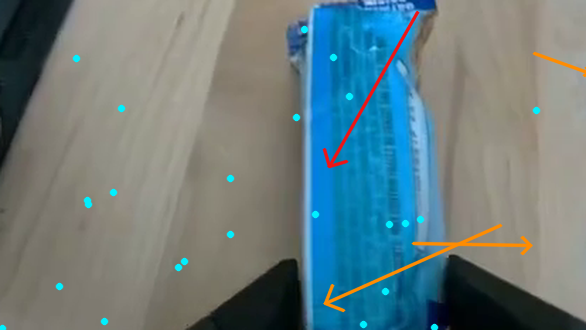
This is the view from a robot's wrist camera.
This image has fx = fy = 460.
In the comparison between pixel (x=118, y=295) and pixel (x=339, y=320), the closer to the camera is pixel (x=339, y=320).
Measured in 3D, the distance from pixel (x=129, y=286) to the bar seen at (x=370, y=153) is 6 centimetres.
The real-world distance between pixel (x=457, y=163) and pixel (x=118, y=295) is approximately 8 centimetres.
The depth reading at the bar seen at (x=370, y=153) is 9 centimetres.
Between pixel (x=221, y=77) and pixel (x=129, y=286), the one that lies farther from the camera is pixel (x=221, y=77).
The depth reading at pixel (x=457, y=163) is 11 centimetres.
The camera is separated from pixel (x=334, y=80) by 9 centimetres.
